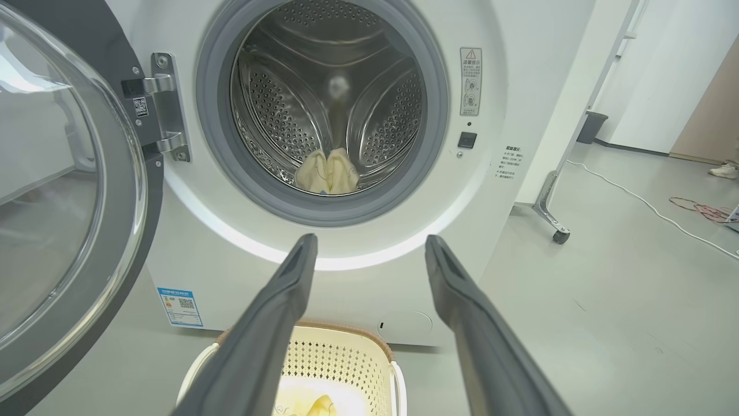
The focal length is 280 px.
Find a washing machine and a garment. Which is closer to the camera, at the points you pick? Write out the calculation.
Washing machine: pixel (191, 94), depth ~ 35.0 cm
Garment: pixel (327, 177), depth ~ 56.4 cm
Depths: 35.0 < 56.4
Closer: washing machine
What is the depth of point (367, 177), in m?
0.534
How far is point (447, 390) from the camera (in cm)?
55.5
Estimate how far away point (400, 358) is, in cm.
60.0
